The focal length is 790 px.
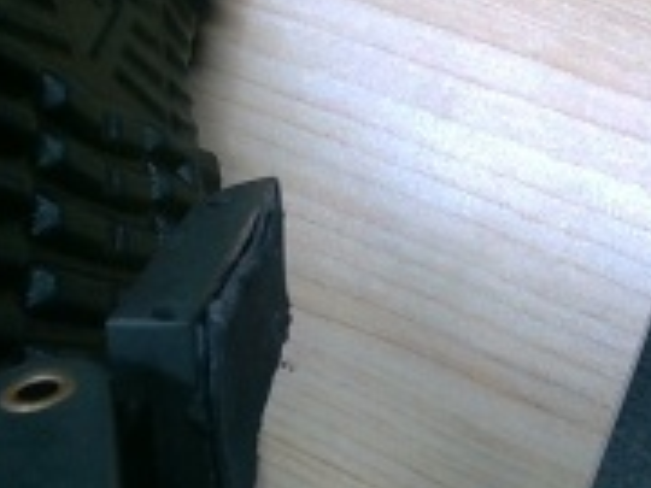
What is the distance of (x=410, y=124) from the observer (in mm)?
176

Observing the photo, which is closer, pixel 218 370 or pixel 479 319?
pixel 218 370

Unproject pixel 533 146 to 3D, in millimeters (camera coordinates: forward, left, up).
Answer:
(169, -46, 22)

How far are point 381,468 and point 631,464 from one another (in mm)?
654

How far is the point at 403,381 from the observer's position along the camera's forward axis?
0.522 feet

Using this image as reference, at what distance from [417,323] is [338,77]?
6.1cm

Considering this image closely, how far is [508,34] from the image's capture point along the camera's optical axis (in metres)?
0.179

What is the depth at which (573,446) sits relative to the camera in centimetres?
15.0

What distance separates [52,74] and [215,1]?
81mm

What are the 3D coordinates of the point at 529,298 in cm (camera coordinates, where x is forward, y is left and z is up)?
(15.9, -4.2, -1.1)

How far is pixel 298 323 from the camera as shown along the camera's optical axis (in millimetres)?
167

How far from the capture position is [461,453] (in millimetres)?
153

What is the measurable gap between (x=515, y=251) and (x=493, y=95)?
0.123 ft

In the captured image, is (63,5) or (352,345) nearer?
(63,5)

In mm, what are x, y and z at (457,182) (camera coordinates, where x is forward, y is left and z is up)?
(170, -29, 13)

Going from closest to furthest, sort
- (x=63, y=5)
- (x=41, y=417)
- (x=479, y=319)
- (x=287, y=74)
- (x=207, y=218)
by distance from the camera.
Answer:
(x=41, y=417)
(x=207, y=218)
(x=63, y=5)
(x=479, y=319)
(x=287, y=74)

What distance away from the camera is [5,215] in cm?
10.9

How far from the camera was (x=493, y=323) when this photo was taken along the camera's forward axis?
15.9 centimetres

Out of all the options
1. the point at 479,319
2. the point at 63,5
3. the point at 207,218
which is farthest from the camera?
the point at 479,319

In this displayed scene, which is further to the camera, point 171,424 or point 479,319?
point 479,319

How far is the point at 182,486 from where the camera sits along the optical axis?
0.244 ft

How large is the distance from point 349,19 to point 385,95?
0.075 feet

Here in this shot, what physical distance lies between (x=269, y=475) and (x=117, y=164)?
0.067 m
